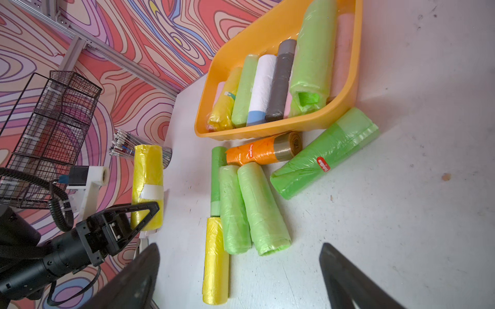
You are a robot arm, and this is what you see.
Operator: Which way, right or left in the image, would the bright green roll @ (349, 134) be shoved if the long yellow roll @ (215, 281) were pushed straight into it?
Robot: right
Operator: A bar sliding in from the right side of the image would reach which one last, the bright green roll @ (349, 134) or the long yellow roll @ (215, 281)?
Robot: the long yellow roll
